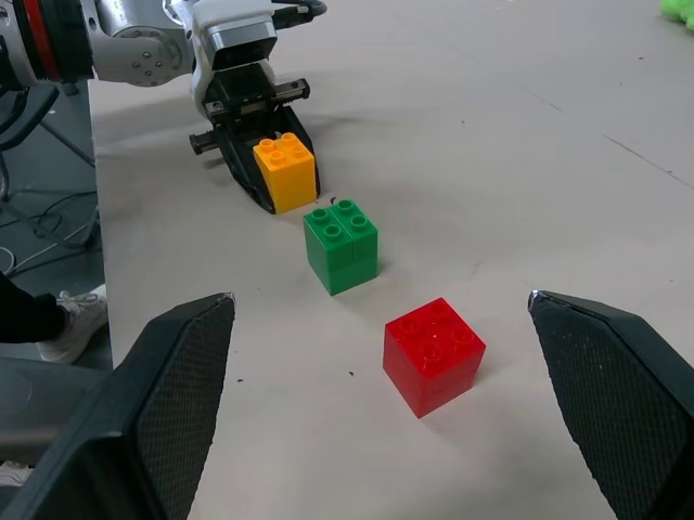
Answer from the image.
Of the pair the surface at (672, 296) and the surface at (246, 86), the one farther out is the surface at (246, 86).
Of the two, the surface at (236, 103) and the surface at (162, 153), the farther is the surface at (162, 153).
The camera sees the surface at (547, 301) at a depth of 94 mm.
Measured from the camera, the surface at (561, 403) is 90 mm away.
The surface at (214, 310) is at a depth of 83 mm.
